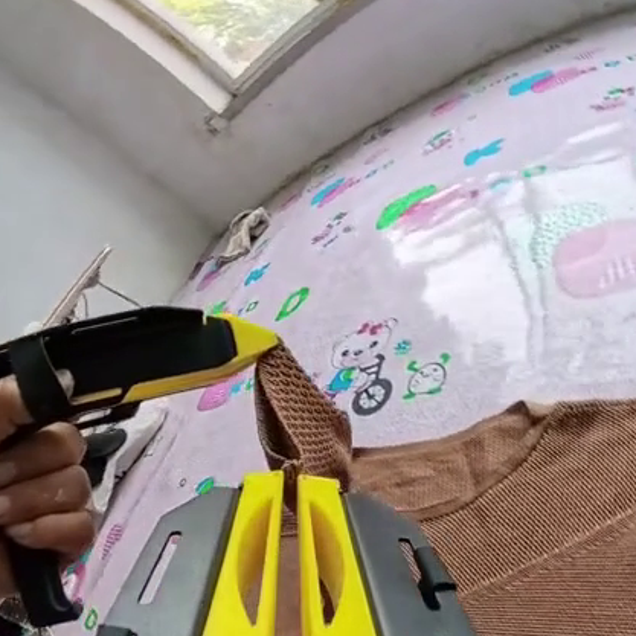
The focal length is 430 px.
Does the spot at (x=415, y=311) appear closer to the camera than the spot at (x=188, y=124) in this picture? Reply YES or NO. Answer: YES.
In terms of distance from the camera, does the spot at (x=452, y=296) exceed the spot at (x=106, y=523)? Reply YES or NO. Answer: NO.
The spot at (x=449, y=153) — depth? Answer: Maybe 101.6 cm.
